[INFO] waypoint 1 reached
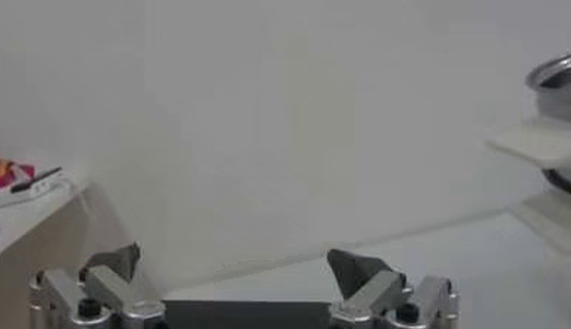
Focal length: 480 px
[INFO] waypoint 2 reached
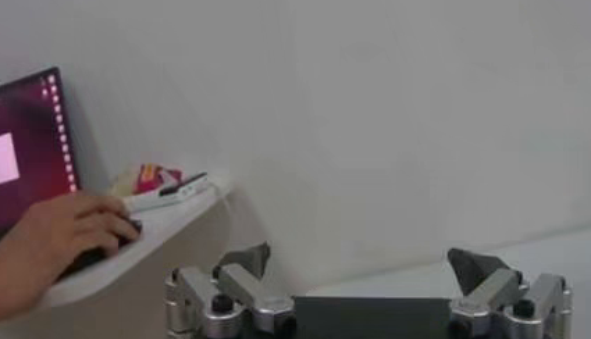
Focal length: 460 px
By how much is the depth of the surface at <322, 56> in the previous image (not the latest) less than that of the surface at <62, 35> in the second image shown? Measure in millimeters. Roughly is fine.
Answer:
99 millimeters
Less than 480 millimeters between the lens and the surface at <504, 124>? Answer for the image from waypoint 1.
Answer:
No
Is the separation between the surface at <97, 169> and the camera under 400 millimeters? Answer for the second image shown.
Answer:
No
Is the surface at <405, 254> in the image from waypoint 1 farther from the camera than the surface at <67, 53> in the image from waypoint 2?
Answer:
No
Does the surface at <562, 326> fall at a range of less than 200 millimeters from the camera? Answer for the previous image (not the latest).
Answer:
No
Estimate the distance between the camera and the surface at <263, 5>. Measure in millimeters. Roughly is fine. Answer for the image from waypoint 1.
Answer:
About 622 millimeters
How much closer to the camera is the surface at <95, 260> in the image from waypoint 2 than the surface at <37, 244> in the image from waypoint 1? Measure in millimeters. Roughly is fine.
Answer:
261 millimeters
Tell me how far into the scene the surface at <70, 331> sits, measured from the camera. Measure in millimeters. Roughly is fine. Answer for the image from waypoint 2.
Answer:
About 886 millimeters
